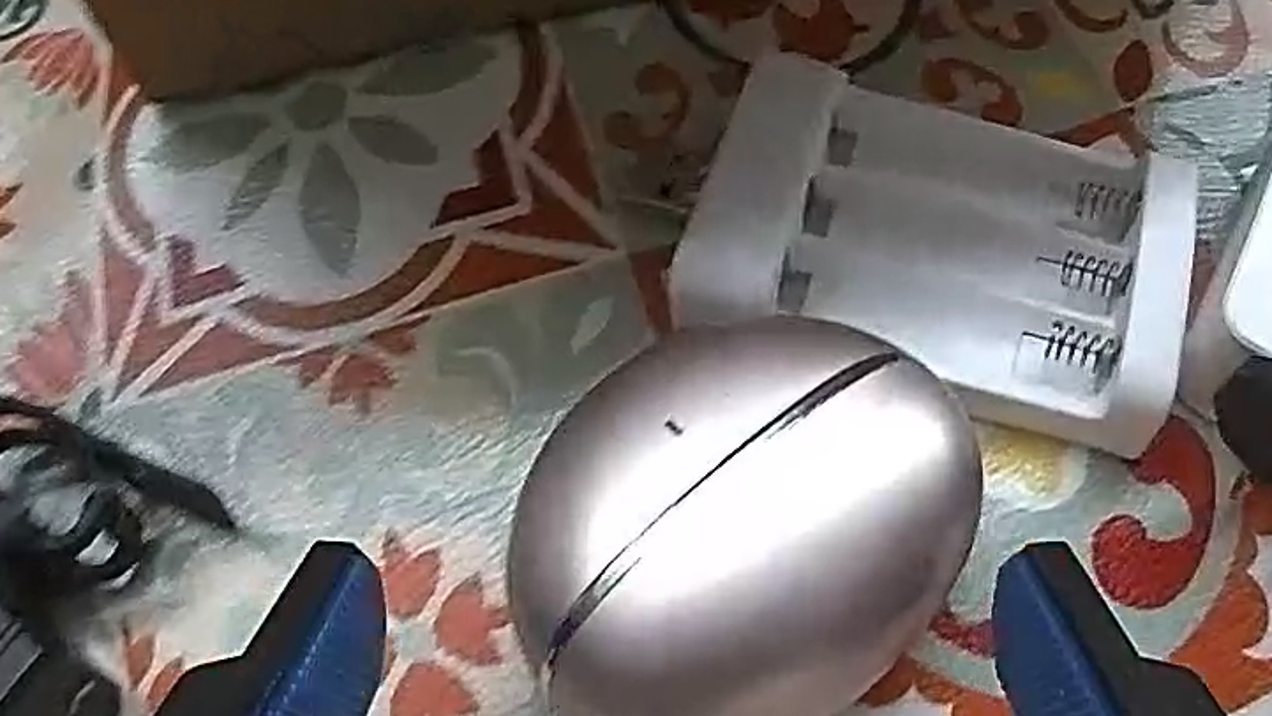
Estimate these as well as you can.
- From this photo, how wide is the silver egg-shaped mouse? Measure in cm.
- 6.0 centimeters
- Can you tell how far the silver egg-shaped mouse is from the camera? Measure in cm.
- 12.2 centimeters
